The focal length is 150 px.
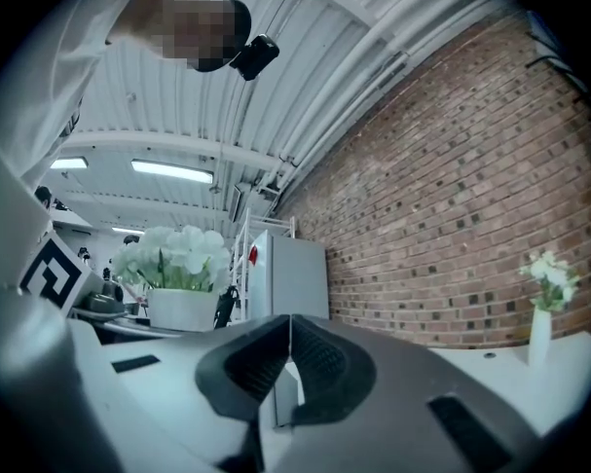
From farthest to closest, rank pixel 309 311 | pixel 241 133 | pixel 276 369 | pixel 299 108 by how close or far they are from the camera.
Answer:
pixel 241 133 > pixel 299 108 > pixel 309 311 > pixel 276 369

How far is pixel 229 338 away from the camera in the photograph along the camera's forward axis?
0.199ft

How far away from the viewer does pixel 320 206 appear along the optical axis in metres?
1.507

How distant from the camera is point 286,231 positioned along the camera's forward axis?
76.51 inches

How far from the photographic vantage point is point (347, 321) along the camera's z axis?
0.979 metres

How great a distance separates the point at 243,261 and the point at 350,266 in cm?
99.2

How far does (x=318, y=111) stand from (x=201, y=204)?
2.979 metres

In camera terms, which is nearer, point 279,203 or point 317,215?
point 317,215

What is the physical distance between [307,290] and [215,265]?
39.54 inches

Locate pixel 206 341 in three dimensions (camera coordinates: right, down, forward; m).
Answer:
(-0.042, 0.050, 0.055)

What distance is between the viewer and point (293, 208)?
2.071 metres

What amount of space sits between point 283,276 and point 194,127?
202.9 centimetres

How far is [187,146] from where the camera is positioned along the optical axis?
1.406m

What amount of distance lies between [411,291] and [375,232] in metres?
0.430

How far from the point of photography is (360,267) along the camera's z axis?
3.210 feet

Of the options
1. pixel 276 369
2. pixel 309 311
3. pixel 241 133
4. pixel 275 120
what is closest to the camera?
pixel 276 369

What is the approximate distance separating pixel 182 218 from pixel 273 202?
2861 millimetres

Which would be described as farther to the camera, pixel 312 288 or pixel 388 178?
pixel 312 288

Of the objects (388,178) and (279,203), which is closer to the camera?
(388,178)

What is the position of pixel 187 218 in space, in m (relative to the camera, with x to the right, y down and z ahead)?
(-2.913, -0.500, 3.410)

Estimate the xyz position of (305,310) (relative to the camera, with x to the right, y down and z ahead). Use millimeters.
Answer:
(72, 536, 986)

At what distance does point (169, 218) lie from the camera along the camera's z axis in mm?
3334

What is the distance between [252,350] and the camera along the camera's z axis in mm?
59
